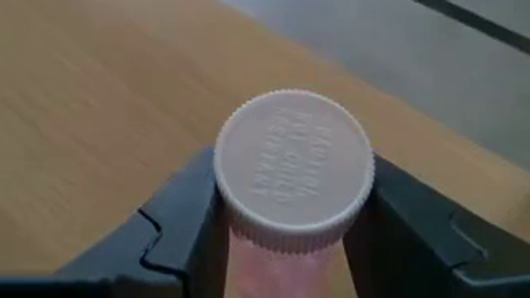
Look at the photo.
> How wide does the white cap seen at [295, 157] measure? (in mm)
Around 25 mm.
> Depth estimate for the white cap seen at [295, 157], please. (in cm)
Around 8.4 cm.
